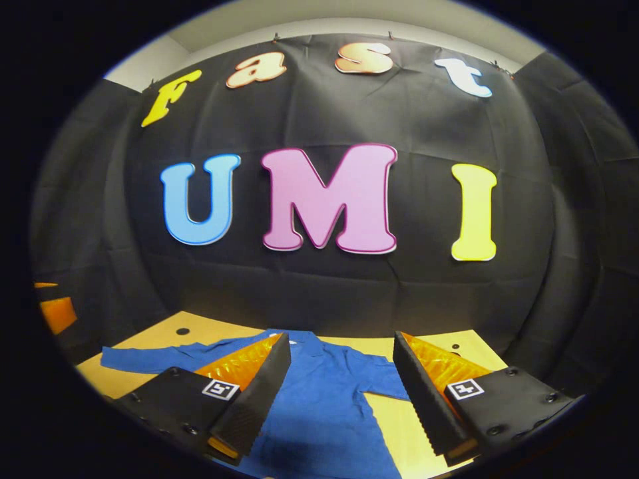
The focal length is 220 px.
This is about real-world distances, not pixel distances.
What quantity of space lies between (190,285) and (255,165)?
52.2 centimetres

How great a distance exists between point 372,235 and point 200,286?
604mm

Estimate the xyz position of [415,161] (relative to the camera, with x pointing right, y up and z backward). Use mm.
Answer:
(238, 226, -472)

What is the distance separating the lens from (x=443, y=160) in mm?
461

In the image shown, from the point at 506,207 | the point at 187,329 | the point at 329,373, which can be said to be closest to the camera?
the point at 329,373

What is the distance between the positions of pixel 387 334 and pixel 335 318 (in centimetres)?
17.3

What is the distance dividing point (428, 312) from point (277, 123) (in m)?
0.758

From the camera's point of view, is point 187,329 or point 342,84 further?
point 187,329

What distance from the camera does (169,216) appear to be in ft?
1.964

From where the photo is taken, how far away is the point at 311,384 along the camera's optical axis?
1.126ft

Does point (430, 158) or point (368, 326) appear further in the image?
point (368, 326)

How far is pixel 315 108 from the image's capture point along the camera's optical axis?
50.1cm

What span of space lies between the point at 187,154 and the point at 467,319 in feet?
3.644

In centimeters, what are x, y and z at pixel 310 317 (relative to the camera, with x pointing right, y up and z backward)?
(-3.1, -26.3, -60.5)

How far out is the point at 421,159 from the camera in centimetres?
46.9

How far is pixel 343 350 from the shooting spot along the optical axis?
0.497 m

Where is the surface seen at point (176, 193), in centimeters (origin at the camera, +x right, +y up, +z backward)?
(-48.3, 17.6, -58.7)

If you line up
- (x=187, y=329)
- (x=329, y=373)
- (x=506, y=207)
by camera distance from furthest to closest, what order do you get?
(x=187, y=329) → (x=506, y=207) → (x=329, y=373)

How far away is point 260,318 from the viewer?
2.105ft

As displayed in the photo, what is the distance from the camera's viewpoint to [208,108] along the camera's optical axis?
0.554 meters

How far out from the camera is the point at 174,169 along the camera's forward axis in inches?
22.75

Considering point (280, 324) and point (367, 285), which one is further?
point (280, 324)

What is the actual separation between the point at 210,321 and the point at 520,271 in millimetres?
1096
